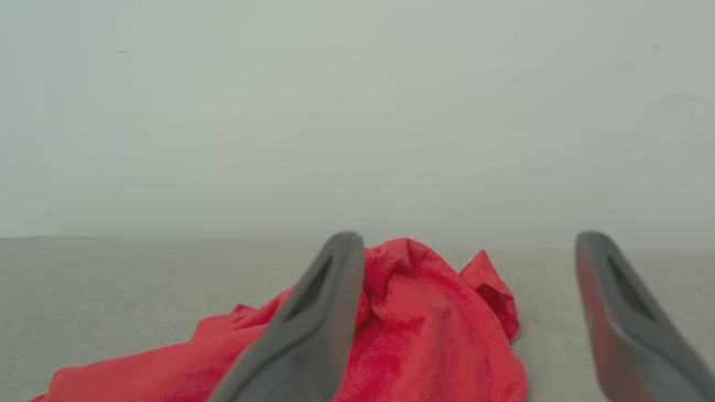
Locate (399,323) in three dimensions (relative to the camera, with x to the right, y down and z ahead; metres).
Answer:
(0.023, 0.066, 0.291)

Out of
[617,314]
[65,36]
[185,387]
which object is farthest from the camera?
[65,36]

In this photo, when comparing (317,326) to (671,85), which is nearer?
(317,326)

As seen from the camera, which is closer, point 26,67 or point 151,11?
point 151,11

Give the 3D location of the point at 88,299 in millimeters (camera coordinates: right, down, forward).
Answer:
(-212, 79, 474)

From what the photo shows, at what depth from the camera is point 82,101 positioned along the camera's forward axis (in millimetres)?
788

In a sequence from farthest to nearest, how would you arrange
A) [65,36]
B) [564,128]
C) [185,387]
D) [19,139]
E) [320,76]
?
[19,139] > [65,36] > [320,76] > [564,128] > [185,387]

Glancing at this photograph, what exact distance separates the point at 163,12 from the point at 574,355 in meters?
0.594

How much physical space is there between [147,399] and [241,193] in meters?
0.472

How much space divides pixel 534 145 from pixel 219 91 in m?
0.381

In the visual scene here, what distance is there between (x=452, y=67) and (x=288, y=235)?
0.332m

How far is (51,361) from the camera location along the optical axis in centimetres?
40.0

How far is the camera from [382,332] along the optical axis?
0.296 m

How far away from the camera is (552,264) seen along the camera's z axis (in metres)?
0.391

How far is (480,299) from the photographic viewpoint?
12.22 inches

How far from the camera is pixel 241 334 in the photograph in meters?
0.309

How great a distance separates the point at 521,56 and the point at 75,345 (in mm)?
449

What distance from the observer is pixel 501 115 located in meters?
0.561

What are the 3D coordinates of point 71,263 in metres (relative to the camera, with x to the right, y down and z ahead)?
(-0.263, 0.059, 0.555)

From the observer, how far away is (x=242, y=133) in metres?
0.707

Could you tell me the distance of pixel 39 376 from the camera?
0.387 m

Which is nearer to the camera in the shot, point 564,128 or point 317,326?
point 317,326

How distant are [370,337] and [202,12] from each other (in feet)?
1.596
